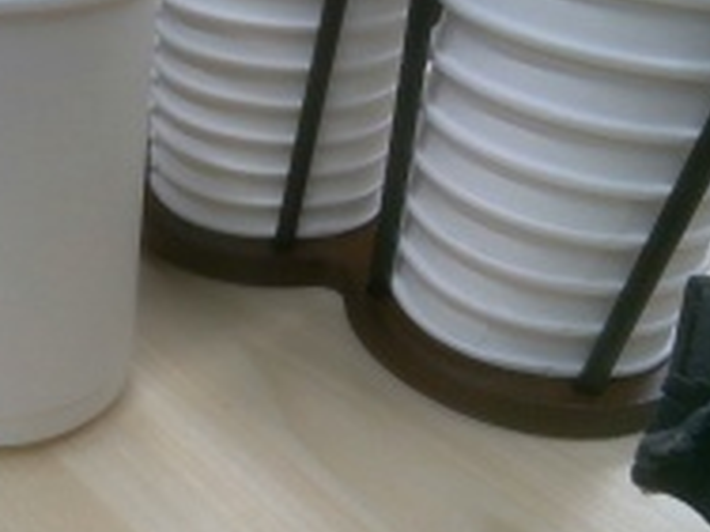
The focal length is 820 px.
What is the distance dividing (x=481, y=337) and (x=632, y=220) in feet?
0.160

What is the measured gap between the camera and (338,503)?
7.70 inches

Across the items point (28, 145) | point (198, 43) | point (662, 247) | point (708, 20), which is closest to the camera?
point (28, 145)

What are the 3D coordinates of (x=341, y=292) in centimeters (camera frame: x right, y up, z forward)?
(-0.5, -0.8, 27.0)

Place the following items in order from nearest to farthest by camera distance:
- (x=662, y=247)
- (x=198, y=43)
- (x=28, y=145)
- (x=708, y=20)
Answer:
(x=28, y=145) → (x=708, y=20) → (x=662, y=247) → (x=198, y=43)

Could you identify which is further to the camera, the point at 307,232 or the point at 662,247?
the point at 307,232

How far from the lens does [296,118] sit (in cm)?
25.0

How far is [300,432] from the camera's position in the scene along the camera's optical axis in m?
0.214

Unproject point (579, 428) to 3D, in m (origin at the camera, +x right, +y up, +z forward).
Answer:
(0.056, -0.042, 0.227)

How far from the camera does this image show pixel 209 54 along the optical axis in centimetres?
24.1

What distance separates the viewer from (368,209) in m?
0.279

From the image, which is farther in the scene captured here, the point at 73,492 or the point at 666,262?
the point at 666,262

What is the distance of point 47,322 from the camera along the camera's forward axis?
17.6cm

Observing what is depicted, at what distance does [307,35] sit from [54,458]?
136 mm

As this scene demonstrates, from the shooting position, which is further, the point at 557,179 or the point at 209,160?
the point at 209,160

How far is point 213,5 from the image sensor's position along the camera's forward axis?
0.235 m

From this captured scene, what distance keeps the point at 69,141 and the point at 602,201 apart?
12.1 centimetres

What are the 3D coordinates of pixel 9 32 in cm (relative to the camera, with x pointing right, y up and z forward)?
(-6.2, 4.3, 14.0)

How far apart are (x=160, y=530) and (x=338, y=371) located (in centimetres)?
7.4

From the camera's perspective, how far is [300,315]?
258mm

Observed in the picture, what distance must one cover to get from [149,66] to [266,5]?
68 millimetres

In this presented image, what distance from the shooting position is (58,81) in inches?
5.91

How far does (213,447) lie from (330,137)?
10.3cm
